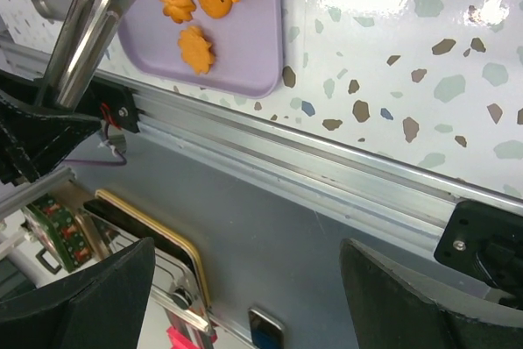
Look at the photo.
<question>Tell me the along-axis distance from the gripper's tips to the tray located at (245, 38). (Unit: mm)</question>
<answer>222 millimetres.</answer>
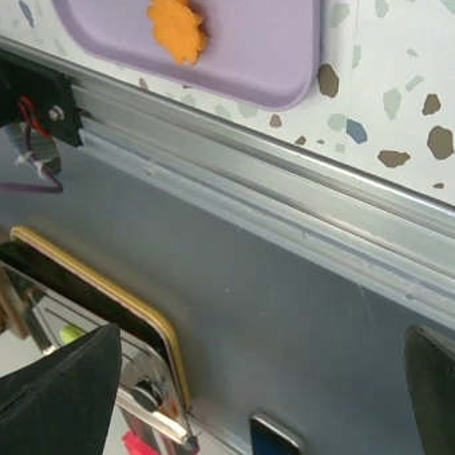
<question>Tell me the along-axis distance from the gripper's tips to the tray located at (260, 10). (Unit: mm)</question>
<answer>207 millimetres.</answer>
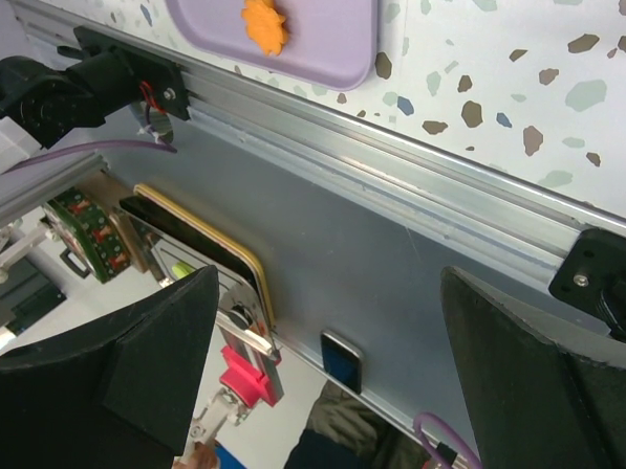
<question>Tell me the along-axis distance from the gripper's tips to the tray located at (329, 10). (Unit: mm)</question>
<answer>211 millimetres.</answer>
